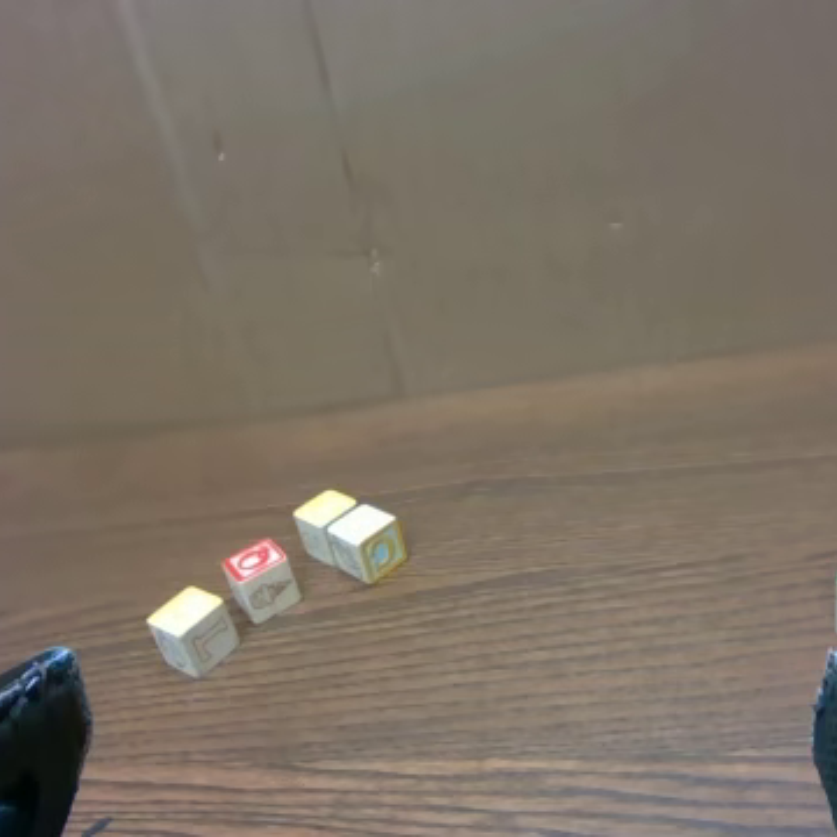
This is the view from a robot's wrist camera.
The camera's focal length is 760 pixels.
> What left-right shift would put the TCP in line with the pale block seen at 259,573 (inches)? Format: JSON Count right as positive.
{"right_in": -4.1}
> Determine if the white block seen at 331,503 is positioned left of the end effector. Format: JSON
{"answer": true}
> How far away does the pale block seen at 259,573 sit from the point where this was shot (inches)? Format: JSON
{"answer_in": 16.1}
